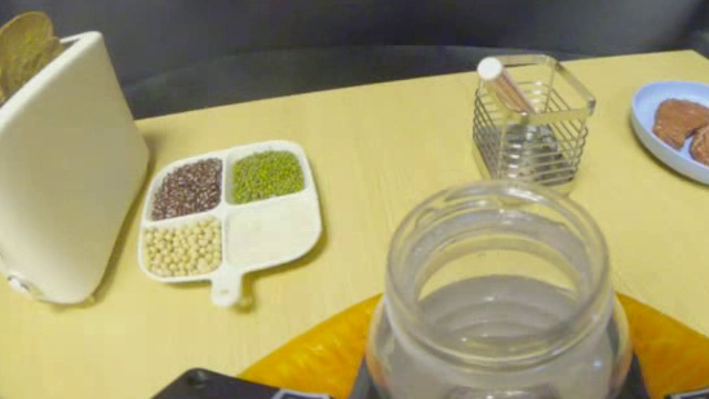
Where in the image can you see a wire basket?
(535,123)

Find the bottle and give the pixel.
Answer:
[497,318]

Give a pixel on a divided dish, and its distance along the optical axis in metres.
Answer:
[278,233], 0.285 metres

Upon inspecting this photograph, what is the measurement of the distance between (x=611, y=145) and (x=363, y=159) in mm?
221

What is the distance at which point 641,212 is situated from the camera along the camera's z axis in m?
0.27

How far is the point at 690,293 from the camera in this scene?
0.684ft

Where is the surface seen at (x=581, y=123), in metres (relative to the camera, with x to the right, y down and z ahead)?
(0.142, -0.054, 0.235)

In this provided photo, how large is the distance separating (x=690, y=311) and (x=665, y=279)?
33 mm

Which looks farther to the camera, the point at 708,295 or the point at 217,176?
the point at 217,176

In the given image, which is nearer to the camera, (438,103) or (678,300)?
(678,300)

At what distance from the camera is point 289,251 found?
273mm

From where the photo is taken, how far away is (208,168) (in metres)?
0.34

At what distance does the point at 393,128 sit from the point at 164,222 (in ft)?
0.71

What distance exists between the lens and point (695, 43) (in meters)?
0.55

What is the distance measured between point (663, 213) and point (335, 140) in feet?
0.92

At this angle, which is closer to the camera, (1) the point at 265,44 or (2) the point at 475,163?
(2) the point at 475,163

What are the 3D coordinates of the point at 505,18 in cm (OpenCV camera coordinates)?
(20.1, -29.2, 51.7)

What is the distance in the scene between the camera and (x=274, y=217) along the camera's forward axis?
0.970 feet

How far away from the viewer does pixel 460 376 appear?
0.296 ft

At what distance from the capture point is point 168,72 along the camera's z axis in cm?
54.2

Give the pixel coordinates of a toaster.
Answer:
[45,182]
